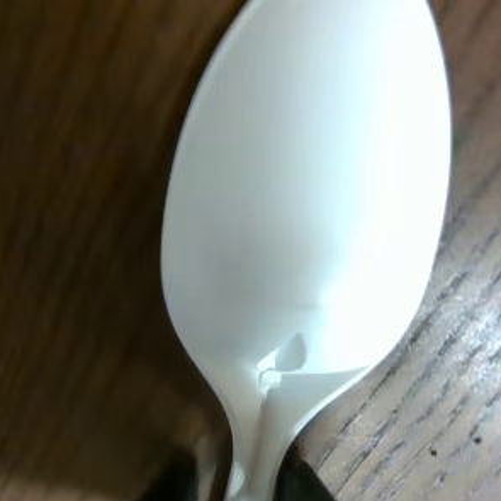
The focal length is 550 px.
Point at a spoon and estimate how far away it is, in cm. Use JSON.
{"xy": [311, 172], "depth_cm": 6.8}
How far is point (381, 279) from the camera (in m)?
0.074
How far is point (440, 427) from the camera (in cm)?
9.0
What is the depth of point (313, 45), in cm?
6.3
